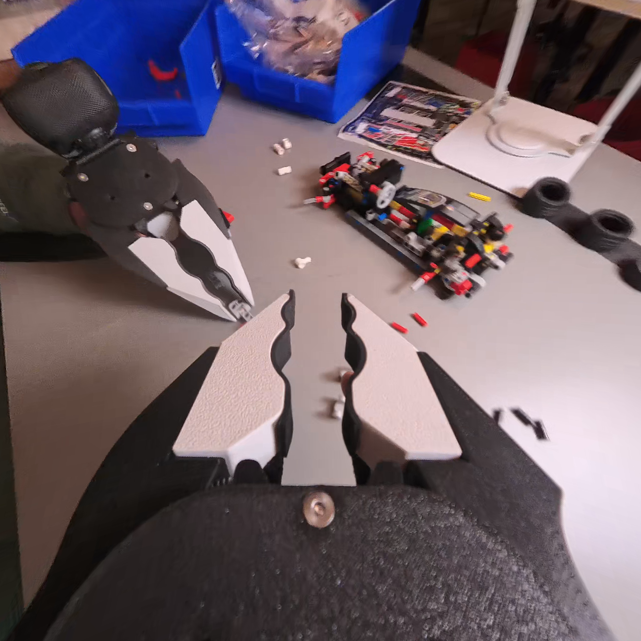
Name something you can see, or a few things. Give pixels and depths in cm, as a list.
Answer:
- booklet [409, 121]: 41.8 cm
- half-built lego car [416, 222]: 27.9 cm

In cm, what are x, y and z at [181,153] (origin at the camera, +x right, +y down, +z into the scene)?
(-20.3, -24.4, 39.3)

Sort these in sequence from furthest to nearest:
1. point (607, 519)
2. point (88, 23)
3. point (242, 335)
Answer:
1. point (88, 23)
2. point (607, 519)
3. point (242, 335)

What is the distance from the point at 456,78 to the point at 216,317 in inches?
23.21

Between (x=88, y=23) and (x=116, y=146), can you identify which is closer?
(x=116, y=146)

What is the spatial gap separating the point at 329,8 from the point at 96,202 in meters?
0.48

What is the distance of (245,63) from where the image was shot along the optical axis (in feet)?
1.33

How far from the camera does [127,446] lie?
0.06m

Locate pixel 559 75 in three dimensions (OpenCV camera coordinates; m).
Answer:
(1.136, -1.167, 1.280)

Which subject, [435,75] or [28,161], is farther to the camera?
[435,75]

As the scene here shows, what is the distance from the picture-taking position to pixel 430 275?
0.26m

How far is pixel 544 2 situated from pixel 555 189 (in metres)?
3.34

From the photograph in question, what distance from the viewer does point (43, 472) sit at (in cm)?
20.4

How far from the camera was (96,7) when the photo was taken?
1.442 ft

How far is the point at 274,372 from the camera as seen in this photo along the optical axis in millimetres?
84

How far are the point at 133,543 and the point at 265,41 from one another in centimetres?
54.7

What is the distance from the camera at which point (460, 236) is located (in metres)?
0.26

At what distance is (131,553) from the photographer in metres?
0.04
